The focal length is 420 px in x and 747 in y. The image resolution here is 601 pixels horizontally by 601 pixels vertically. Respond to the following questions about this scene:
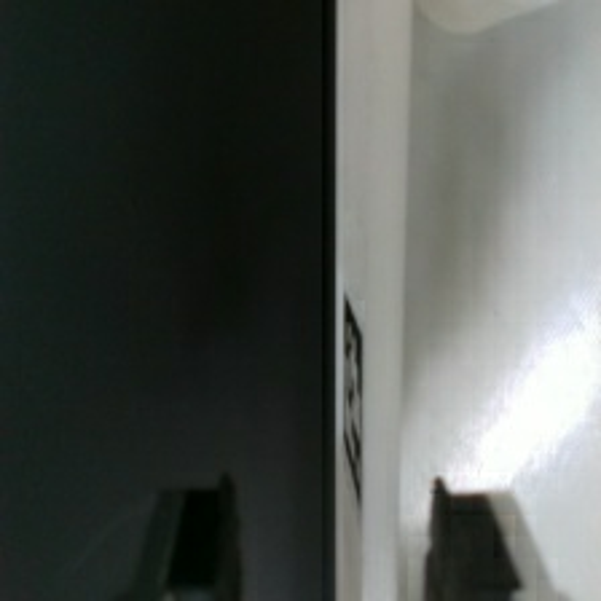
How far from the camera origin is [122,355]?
11.3 centimetres

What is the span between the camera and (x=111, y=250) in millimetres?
109

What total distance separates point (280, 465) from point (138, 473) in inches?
1.55

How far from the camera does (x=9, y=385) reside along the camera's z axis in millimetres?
111

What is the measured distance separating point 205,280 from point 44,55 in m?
0.048

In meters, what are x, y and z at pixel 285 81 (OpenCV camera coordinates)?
(-0.005, -0.031, 0.108)

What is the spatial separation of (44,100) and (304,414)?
0.262 ft

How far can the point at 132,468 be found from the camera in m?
0.118

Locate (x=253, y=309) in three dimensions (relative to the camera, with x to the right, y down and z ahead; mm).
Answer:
(-14, 2, 115)

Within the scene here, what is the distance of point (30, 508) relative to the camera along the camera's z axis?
11.6 centimetres

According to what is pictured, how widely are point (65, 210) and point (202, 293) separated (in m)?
0.035

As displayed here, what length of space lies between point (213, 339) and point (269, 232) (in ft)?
0.074

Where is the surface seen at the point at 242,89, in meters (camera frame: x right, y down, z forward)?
(-0.016, -0.029, 0.107)

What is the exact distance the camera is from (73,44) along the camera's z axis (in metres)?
0.102

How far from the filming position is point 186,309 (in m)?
0.113

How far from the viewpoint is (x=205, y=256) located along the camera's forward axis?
4.39 inches

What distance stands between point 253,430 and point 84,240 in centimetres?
5.2

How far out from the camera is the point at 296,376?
0.388ft
